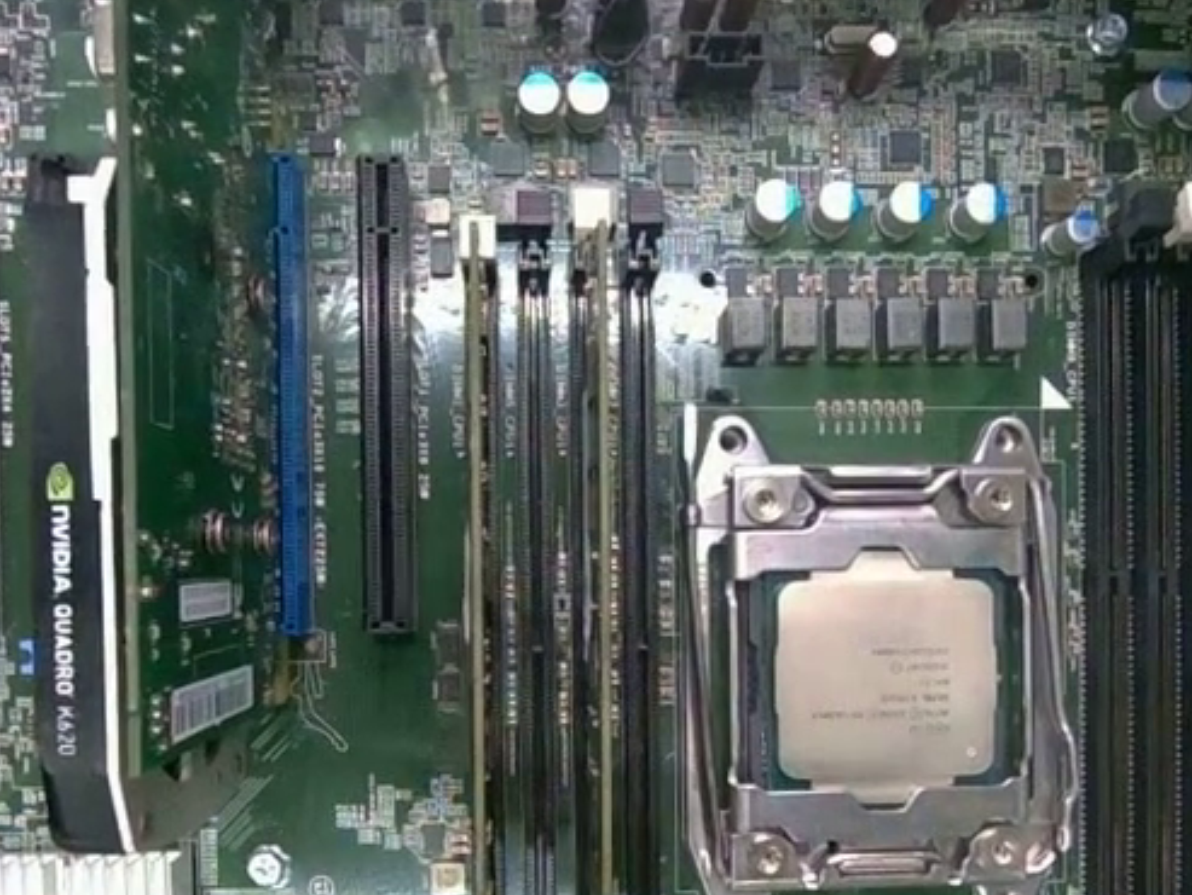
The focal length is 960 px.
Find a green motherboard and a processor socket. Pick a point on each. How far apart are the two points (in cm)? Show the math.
Green motherboard: at (402, 797), depth ≈ 18.9 cm
Processor socket: at (878, 666), depth ≈ 18.5 cm
Offset across the image ≈ 9.6 cm
Depth offset = 18.9 − 18.5 = 0.4 cm
Total distance = √(offset across the image² + depth offset²) = √(9.6² + 0.4²) = 9.6 cm
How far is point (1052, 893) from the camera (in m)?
0.19
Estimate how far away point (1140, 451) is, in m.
0.19
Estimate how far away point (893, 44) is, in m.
0.18
